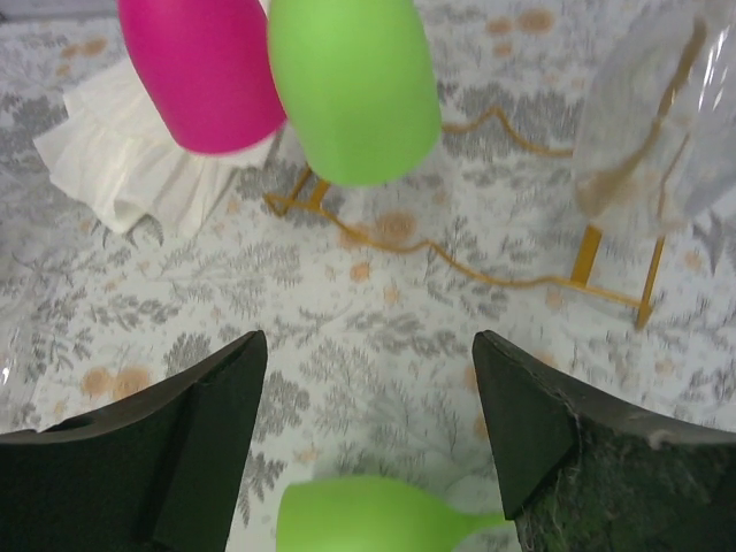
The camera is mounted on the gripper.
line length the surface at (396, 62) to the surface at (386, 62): 0.005 m.
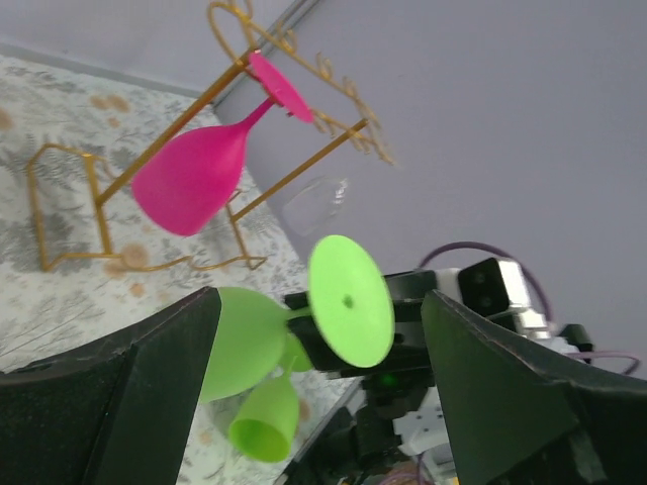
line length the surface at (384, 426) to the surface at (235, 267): 0.358 m.
